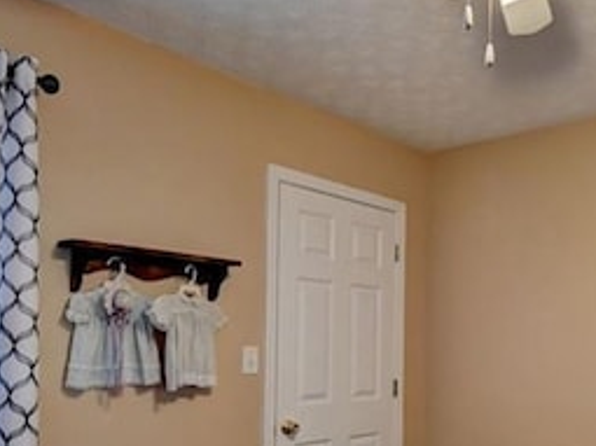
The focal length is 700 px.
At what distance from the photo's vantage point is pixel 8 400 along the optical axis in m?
2.26

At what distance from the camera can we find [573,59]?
103 inches

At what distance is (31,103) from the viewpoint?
2.46 metres

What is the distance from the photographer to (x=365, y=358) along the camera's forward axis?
138 inches

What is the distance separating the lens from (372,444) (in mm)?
3478

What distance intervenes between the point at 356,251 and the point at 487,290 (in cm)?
71

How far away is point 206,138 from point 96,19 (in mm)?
552

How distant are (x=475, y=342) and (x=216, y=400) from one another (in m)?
1.40

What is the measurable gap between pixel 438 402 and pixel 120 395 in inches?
68.9

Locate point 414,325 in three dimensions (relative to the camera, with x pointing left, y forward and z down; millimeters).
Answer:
(-645, 3772, 566)

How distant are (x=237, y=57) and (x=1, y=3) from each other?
0.77 meters

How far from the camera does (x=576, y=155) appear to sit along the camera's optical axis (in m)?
3.24

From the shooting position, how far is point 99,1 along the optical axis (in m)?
2.64

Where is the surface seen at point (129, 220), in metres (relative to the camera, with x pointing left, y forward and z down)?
(0.58, 2.79, 0.01)

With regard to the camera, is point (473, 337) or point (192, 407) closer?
point (192, 407)

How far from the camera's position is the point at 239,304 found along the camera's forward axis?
306 centimetres

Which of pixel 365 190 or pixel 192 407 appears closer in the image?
pixel 192 407

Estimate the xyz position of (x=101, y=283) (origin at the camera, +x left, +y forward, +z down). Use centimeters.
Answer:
(66, 269, 23)

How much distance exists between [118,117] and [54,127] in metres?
0.23

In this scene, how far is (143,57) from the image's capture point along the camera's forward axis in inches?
114
